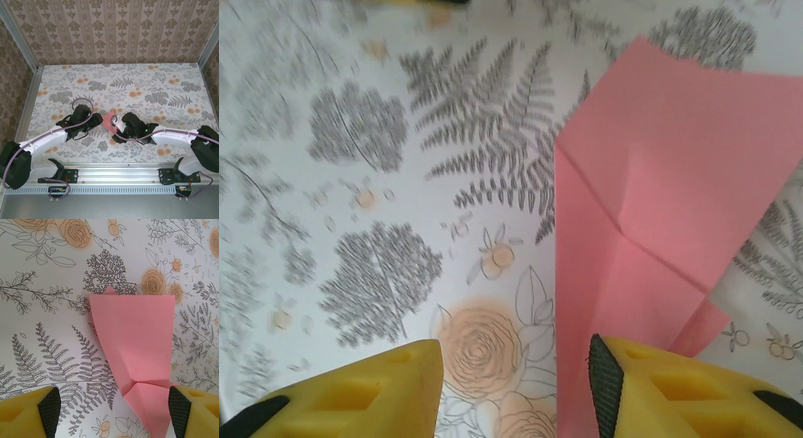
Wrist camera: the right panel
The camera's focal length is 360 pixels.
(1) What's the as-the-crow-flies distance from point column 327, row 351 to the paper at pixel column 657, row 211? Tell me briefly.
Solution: ~6.5 inches
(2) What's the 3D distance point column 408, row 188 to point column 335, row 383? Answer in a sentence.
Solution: It's about 5.1 inches.
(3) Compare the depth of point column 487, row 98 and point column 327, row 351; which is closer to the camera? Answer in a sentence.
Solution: Point column 327, row 351 sits closer.
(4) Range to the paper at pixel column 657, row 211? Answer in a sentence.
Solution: The paper at pixel column 657, row 211 sits about 6.2 inches away.
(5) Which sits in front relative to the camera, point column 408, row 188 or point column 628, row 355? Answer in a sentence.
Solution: Pretty sure it's point column 628, row 355.
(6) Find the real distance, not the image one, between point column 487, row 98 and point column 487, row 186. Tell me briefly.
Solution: About 2.0 inches, straight-line.
